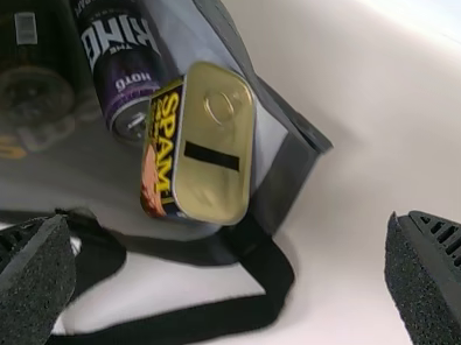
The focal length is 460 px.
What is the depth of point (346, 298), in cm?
28.8
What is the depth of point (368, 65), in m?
0.367
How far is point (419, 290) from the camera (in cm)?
9.4
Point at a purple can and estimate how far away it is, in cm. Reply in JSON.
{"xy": [118, 53], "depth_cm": 32.8}
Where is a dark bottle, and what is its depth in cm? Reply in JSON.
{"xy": [25, 36], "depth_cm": 34.8}
